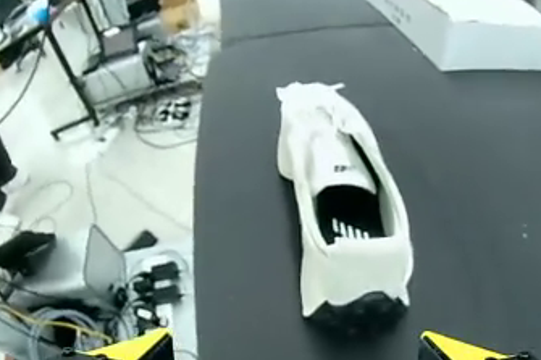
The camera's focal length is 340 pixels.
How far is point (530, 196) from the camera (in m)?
0.348
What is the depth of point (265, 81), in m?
0.511
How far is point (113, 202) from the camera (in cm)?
142.1
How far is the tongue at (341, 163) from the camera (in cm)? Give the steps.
Actual size ~ 4.6 cm
Endpoints: (310, 164), (363, 163)
Size in the image = sqrt((363 - 310)**2 + (164 - 163)**2) = 53 px
Depth = focal length * actual size / size in the image = 340 * 4.6 / 53 = 29.5 cm
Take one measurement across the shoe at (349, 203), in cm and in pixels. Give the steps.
Actual size ~ 7.9 cm
Endpoints: (298, 212), (399, 195)
Size in the image = sqrt((399 - 298)**2 + (212 - 195)**2) = 102 px
